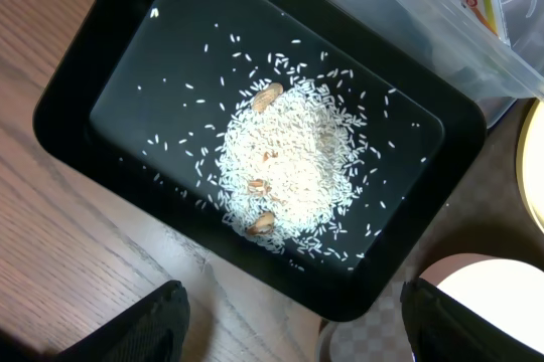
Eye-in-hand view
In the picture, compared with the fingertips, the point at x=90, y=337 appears lower.
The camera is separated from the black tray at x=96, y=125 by 255 mm.
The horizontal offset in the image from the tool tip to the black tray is 154 mm to the left.
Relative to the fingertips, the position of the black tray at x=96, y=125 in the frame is higher.
